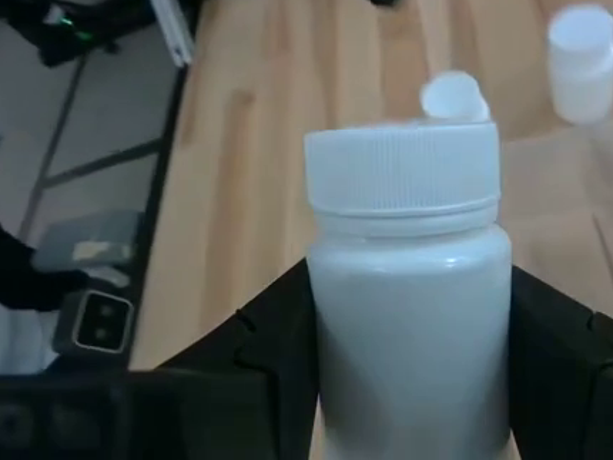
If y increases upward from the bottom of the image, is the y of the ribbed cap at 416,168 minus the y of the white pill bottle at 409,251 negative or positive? Positive.
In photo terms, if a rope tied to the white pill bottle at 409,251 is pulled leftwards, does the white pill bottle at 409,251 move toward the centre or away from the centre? Toward the centre.
